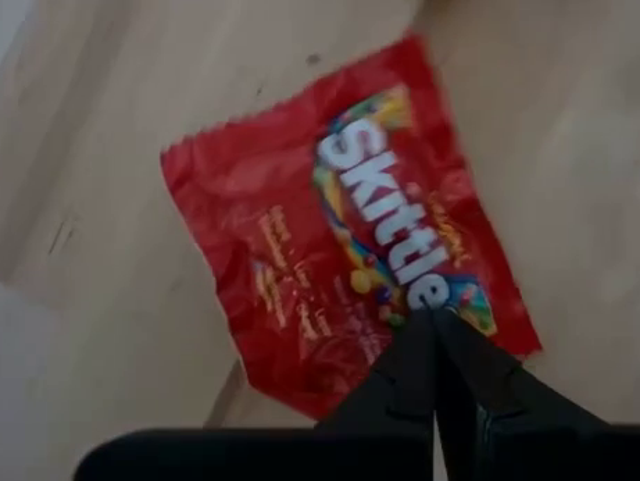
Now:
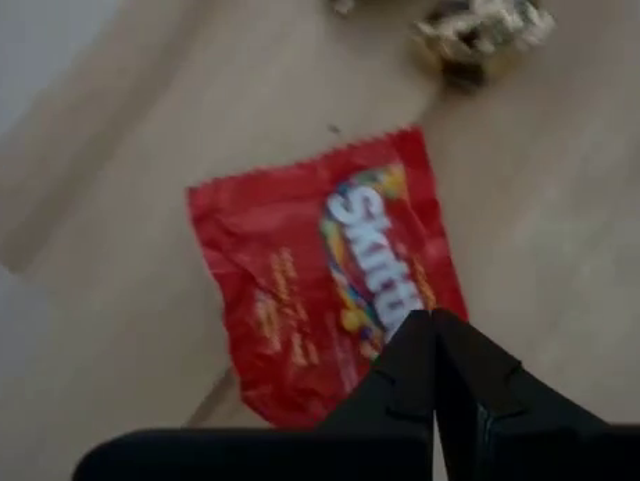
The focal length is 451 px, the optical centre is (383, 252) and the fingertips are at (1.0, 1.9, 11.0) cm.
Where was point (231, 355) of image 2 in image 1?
[233, 338]
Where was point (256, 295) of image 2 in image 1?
[252, 266]
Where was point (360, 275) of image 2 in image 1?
[366, 228]
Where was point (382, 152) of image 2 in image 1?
[376, 74]
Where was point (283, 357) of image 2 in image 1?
[292, 333]
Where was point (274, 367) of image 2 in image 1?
[282, 345]
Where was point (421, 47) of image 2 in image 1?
out of view
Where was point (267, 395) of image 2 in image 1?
[279, 377]
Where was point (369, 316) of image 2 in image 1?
[383, 274]
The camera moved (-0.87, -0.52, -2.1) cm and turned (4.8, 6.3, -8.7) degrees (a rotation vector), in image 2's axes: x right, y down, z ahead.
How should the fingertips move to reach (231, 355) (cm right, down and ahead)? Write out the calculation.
Same point in image 1: (233, 338)
Lens distortion: small
Without the rotation = (233, 338) rotated by (-4.8, -6.3, 8.7) degrees = (157, 353)
Disparity in x = 157 - 231 = -74 px
Pixels from centre = 157 - 383 = -226 px
Depth = (focal length * move right - pixels from centre * move ahead) / disparity = (451 * (-0.87) - (-226) * (-2.1)) / (-74) = (-392.37 - 474.6) / (-74) = -866.97 / (-74) = 11.7 cm
Right of the camera = (x - centre x) * depth / focal length = (231 - 383) * 11.7 / 451 = -3.9 cm
Down from the camera = (y - centre y) * depth / focal length = (355 - 252) * 11.7 / 451 = 2.7 cm
From the fingertips = (right, down, depth) - fingertips = (-3.9, 2.7, 11.7) - (1.0, 1.9, 11.0) = (-4.9, 0.8, 0.7) cm
Between the fingers? maybe
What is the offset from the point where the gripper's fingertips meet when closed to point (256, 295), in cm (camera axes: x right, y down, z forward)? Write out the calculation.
Same point in image 1: (252, 266)
Lens distortion: small
Without the rotation = (252, 266) rotated by (-4.8, -6.3, 8.7) degrees = (192, 280)
Disparity in x = 192 - 256 = -64 px
Pixels from centre = 192 - 383 = -191 px
Depth = (focal length * move right - pixels from centre * move ahead) / disparity = (451 * (-0.87) - (-191) * (-2.1)) / (-64) = (-392.37 - 401.1) / (-64) = -793.47 / (-64) = 12.4 cm
Right of the camera = (x - centre x) * depth / focal length = (256 - 383) * 12.4 / 451 = -3.5 cm
Down from the camera = (y - centre y) * depth / focal length = (295 - 252) * 12.4 / 451 = 1.2 cm
From the fingertips = (right, down, depth) - fingertips = (-3.5, 1.2, 12.4) - (1.0, 1.9, 11.0) = (-4.5, -0.7, 1.4) cm
Between the fingers? no
